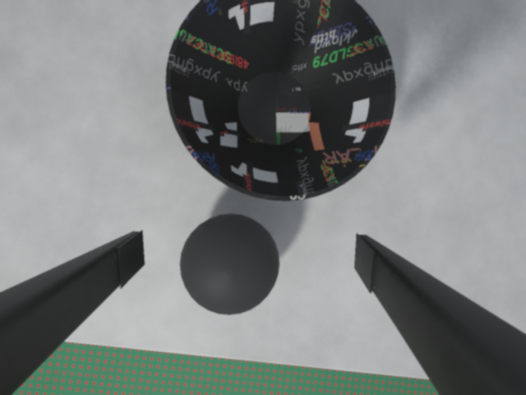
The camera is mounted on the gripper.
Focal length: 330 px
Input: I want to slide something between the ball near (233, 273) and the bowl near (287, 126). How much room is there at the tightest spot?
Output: 0.017 m
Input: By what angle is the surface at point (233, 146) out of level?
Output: 49°
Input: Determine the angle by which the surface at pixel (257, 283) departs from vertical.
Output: 55°
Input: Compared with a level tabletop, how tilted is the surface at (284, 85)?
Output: 0°
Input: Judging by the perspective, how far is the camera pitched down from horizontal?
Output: 85°
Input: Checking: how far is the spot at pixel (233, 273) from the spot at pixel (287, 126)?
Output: 0.128 m
